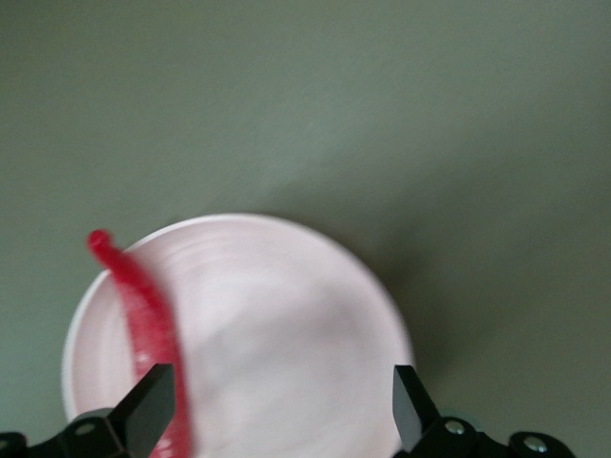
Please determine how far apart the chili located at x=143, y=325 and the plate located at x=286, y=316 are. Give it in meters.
Roughly 0.080m.
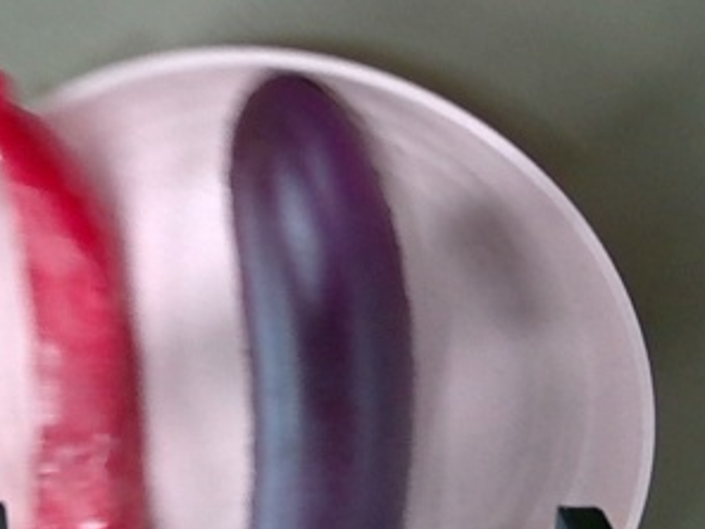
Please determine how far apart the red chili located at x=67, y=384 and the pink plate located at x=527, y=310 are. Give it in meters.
Roughly 0.119m.
